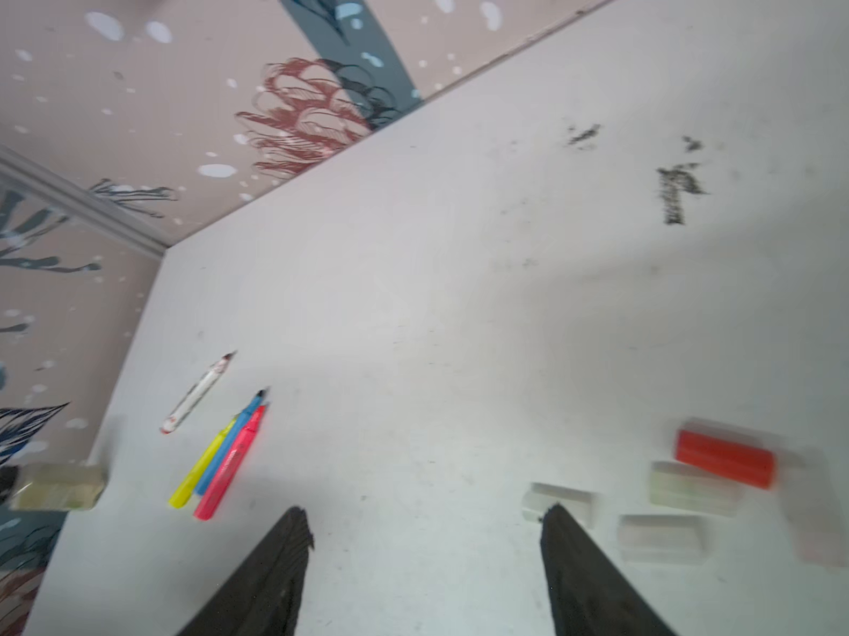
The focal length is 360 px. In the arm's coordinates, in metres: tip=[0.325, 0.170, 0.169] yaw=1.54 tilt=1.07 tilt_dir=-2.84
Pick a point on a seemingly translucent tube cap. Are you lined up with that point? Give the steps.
Seemingly translucent tube cap: pixel (660, 538)
Spot straight below the gripper: (559, 527)
Offset right in the picture ≈ 0.050 m
Offset up in the picture ≈ -0.005 m
Picture right, in the arm's axes = (cos(yaw), sin(yaw)) = (cos(1.54), sin(1.54)) = (0.031, 1.000)
Picture up, in the arm's axes = (-sin(yaw), cos(yaw)) = (-1.000, 0.031)
Move = offset right × picture right + offset up × picture up = 0.050 × (0.031, 1.000) + (-0.005) × (-1.000, 0.031) = (0.007, 0.050) m
Target = tip + move = (0.325, 0.170) + (0.007, 0.050) = (0.332, 0.220) m
Distance to move = √(0.007² + 0.050²) = 0.050 m
Lined up (within 0.02 m)? 0.050 ≥ 0.02, so no
